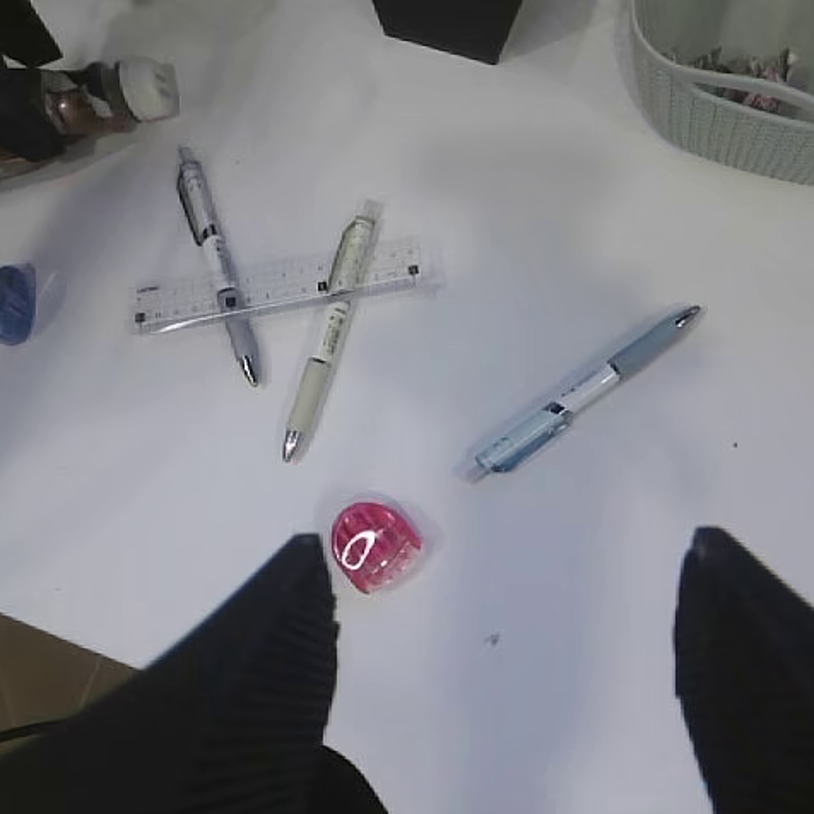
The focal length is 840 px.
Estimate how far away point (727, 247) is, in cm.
44.3
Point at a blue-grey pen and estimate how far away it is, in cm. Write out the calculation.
Pixel: (551, 419)
Edges: (472, 478), (700, 312)
Span in the image = √((700 − 472)² + (478 − 312)²) = 282 px
Real span ≈ 14.6 cm
Distance from the camera = focal length × real span / span in the image = 840 × 14.6 / 282 = 43.5 cm
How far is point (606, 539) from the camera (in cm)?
41.4
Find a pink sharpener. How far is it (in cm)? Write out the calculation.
Pixel: (373, 539)
Edges: (343, 511), (401, 576)
Span in the image = √((401 − 343)² + (576 − 511)²) = 87 px
Real span ≈ 4.3 cm
Distance from the camera = focal length × real span / span in the image = 840 × 4.3 / 87 = 41.5 cm
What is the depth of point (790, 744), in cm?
7.9
